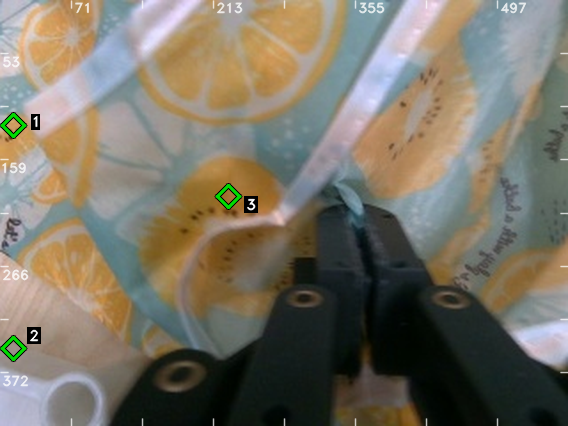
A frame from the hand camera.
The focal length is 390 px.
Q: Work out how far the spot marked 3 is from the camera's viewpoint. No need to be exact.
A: Roughly 5 in.
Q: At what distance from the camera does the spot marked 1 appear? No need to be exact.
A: Close to 5 in.
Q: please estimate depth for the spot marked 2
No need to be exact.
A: Around 6 in.
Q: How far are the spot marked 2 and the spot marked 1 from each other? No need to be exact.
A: Close to 3 in.
